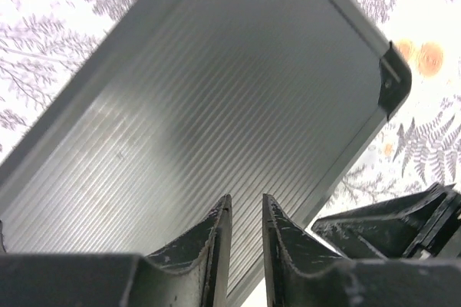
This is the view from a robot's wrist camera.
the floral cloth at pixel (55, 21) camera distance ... 26.2 cm.
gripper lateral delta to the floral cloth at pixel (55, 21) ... 16.9 cm to the left.
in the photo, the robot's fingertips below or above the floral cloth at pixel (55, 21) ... Below.
